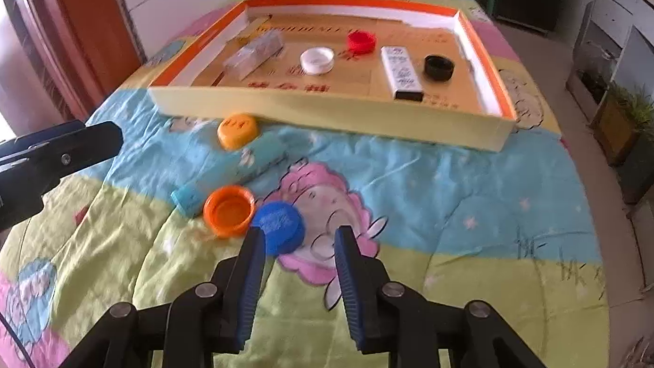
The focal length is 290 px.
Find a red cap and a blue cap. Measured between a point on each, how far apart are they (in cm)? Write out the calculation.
Red cap: pixel (361, 42), depth ≈ 29.2 cm
Blue cap: pixel (282, 225), depth ≈ 15.3 cm
Difference in the image plane ≈ 17.9 cm
Depth difference = 29.2 − 15.3 = 13.9 cm
Total distance = √(difference in the image plane² + depth difference²) = √(17.9² + 13.9²) = 22.7 cm
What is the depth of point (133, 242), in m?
0.165
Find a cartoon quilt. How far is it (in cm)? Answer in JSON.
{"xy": [463, 225], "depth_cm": 15.1}
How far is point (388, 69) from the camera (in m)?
0.247
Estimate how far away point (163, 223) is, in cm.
17.4
